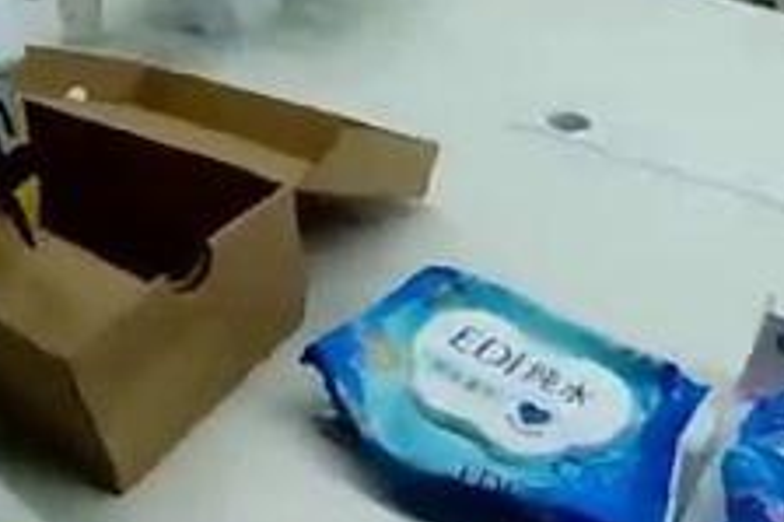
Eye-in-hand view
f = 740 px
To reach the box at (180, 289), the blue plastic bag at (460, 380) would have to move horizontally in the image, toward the left.
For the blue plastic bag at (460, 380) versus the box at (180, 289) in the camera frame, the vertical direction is down.
